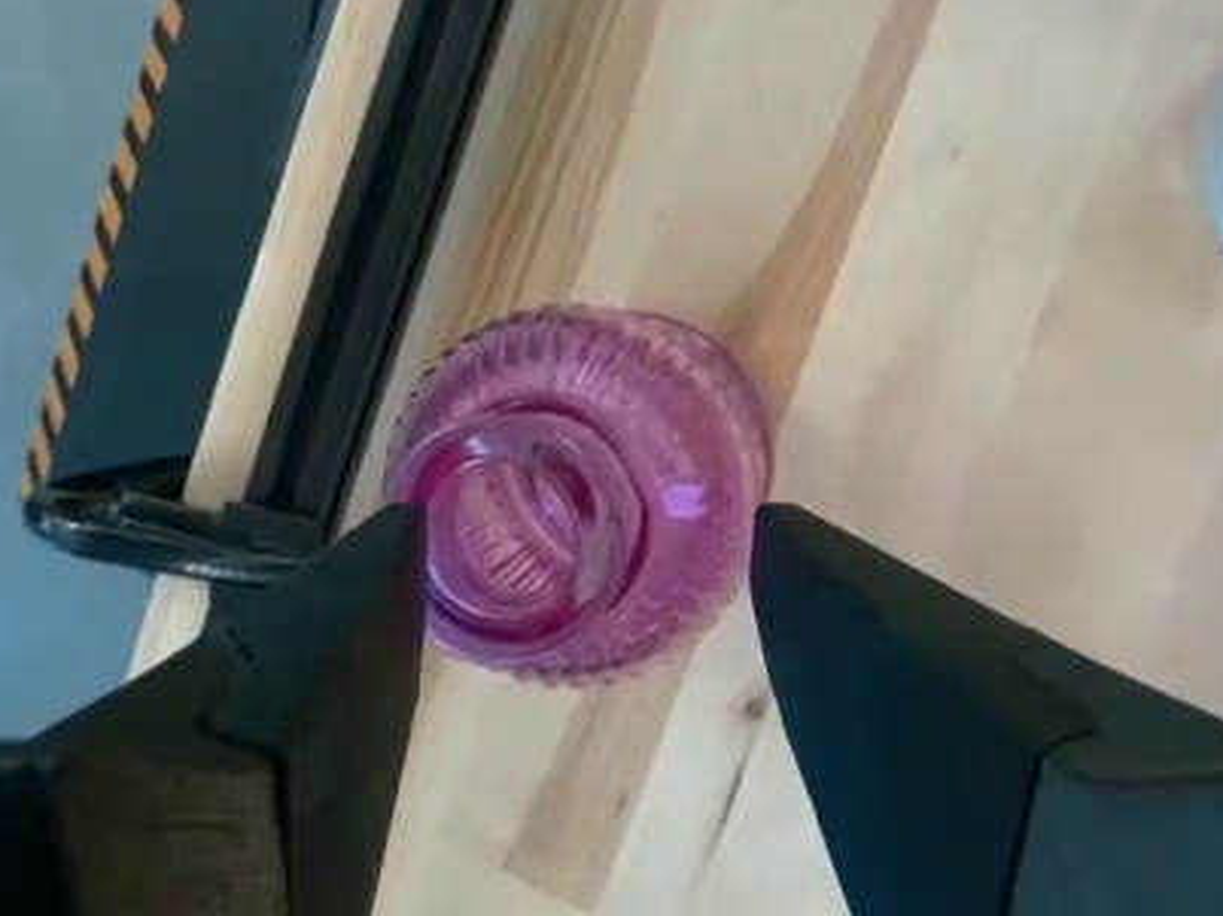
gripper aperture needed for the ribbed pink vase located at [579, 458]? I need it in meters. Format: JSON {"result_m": 0.055}
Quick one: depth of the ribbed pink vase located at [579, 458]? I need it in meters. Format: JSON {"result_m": 0.135}
